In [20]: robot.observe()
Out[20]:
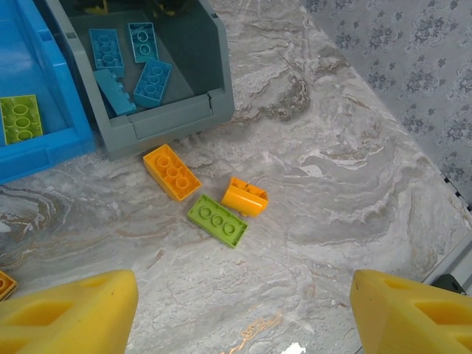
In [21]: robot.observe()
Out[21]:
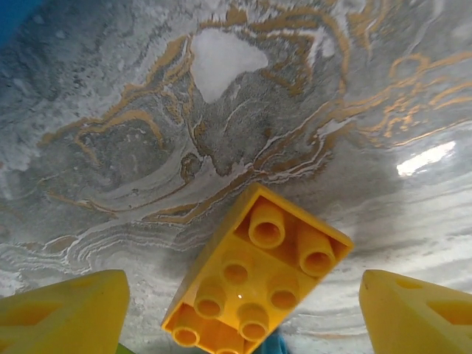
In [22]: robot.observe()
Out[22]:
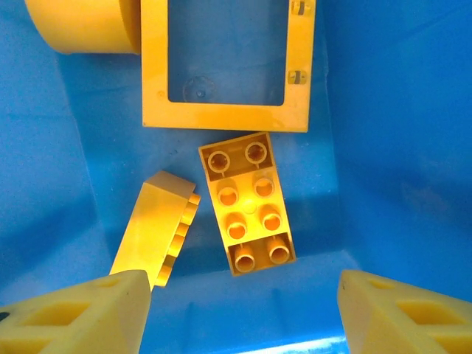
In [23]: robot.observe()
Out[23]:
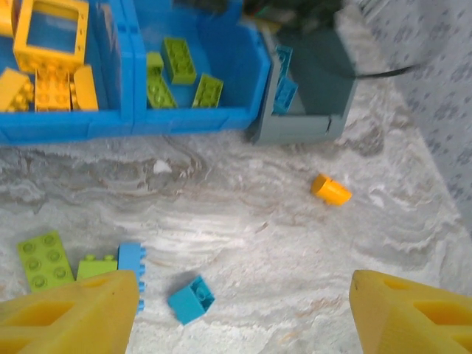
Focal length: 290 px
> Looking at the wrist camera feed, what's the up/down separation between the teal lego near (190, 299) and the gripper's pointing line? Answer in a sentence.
The gripper-frame vertical offset from the gripper line to the teal lego near (190, 299) comes out to 6.2 inches down.
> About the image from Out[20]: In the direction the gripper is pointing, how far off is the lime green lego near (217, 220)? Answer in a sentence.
The forward offset of the lime green lego near (217, 220) from the gripper's fingertips along the approach axis is 8.0 inches.
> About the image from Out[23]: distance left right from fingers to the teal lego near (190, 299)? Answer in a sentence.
Measured left/right from the fingertips, the teal lego near (190, 299) sits 2.0 inches to the left.
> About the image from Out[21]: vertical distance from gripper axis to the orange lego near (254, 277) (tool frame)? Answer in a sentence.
Viewed through the wrist-mounted camera, the orange lego near (254, 277) is displaced vertically from the gripper's boresight by 0.3 inches up.
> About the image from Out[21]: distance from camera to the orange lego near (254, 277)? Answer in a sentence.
The depth of the orange lego near (254, 277) is 3.4 inches.
